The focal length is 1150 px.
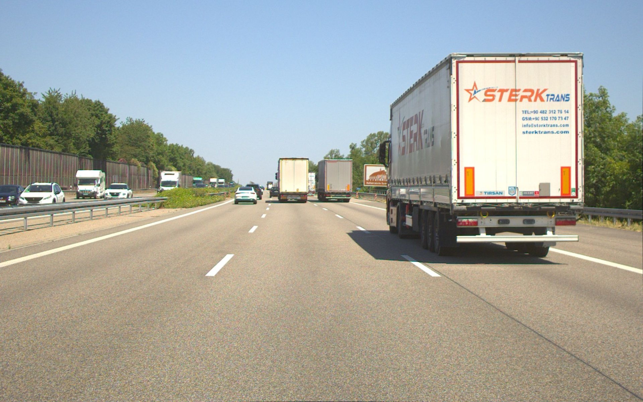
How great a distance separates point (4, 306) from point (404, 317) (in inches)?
193

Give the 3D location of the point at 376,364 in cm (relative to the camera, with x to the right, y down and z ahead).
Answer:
(49, 143, 985)

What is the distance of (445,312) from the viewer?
14.0 metres

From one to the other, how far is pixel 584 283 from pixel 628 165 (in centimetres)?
3903

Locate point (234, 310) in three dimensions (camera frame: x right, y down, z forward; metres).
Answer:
(-1.03, 1.36, 13.93)

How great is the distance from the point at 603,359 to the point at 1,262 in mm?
14174

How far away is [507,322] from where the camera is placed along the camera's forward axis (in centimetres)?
1283

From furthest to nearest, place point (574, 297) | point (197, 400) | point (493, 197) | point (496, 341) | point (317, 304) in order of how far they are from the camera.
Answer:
point (493, 197), point (574, 297), point (317, 304), point (496, 341), point (197, 400)

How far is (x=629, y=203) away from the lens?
2117 inches

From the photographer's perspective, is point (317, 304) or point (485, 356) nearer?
point (485, 356)

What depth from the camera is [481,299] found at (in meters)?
15.3

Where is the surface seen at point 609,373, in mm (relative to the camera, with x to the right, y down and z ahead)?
(2378, 1436, 9410)

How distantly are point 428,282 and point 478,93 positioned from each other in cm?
456

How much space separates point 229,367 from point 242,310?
4317 mm

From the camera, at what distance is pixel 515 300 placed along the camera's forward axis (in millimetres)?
15392

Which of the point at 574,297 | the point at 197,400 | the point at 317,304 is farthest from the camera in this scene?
the point at 574,297

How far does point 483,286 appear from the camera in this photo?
17381 mm

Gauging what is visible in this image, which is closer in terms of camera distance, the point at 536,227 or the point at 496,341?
the point at 496,341

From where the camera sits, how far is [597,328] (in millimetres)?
12350

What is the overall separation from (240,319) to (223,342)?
1.70m

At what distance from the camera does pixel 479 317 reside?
525 inches

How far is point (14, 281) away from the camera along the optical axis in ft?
57.2

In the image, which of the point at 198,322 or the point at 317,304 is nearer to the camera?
the point at 198,322
